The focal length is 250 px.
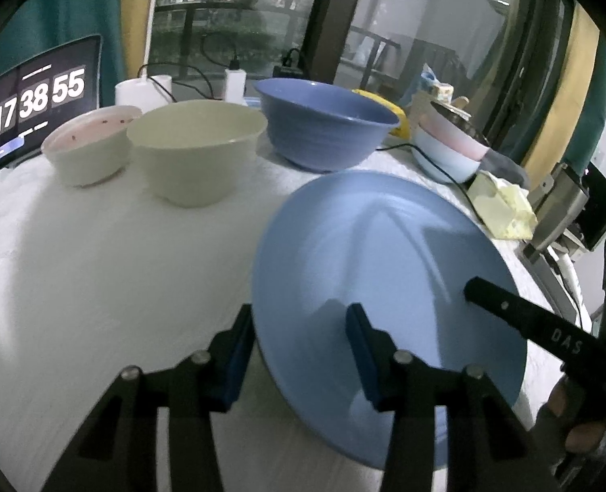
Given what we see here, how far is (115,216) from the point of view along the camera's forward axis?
0.16 meters

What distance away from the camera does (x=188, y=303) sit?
0.448 feet

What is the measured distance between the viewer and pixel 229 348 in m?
0.08

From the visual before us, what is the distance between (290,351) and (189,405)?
0.168 feet

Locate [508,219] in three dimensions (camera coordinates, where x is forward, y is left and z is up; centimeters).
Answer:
(24.1, -27.1, 3.5)

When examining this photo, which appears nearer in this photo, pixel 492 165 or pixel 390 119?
pixel 390 119

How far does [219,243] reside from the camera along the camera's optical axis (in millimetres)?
174

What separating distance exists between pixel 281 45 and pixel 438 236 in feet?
1.73

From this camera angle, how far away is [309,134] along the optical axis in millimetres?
209

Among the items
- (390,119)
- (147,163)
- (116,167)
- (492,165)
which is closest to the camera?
(147,163)

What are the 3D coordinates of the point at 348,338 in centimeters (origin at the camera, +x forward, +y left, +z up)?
(11.2, -2.2, -4.4)

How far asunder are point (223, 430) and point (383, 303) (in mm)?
115

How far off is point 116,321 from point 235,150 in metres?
0.14

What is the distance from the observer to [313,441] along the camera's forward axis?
0.323ft

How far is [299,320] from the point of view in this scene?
0.366 feet

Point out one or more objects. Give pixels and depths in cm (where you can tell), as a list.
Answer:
- blue bowl (325, 130): 20.0 cm
- cream bowl (196, 150): 13.9 cm
- clock tablet (39, 105)

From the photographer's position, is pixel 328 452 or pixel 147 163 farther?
pixel 147 163

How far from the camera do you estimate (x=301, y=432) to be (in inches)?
3.98
